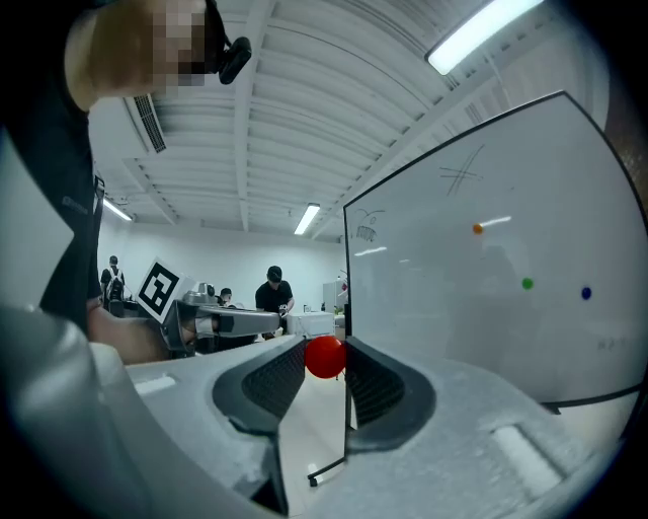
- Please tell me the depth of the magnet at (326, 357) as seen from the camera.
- 10 cm
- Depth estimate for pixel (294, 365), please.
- 9 cm
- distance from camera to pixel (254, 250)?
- 359 cm
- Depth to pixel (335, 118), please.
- 127 cm
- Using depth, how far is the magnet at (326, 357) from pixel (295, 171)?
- 244 cm
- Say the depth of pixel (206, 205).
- 263 cm
